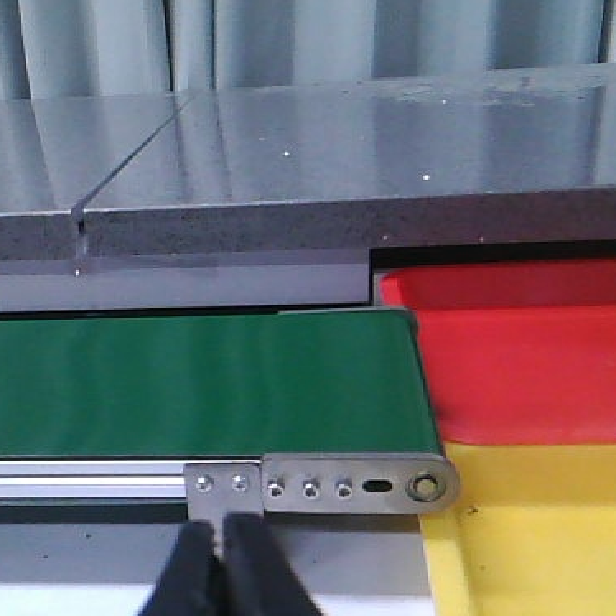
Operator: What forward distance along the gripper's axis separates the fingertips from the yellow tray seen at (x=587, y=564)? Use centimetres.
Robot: 21.3 cm
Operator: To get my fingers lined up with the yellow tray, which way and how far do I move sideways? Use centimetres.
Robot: right 16.2 cm
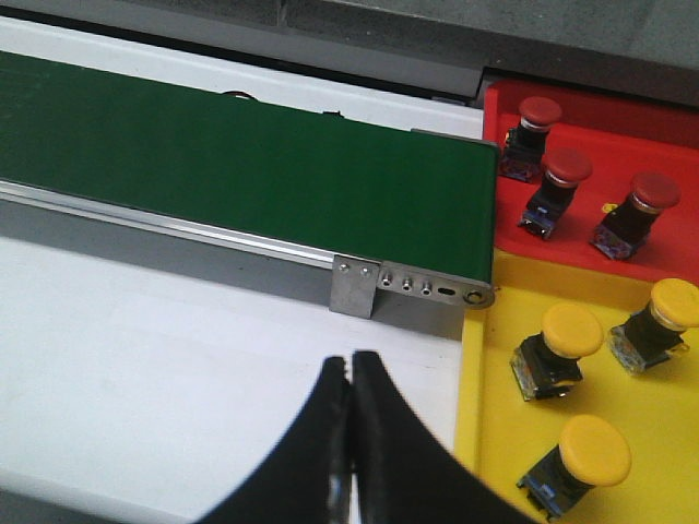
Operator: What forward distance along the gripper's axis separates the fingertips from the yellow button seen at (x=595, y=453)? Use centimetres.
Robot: 13.5 cm
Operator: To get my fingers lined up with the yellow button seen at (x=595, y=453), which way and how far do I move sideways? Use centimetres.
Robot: right 12.9 cm
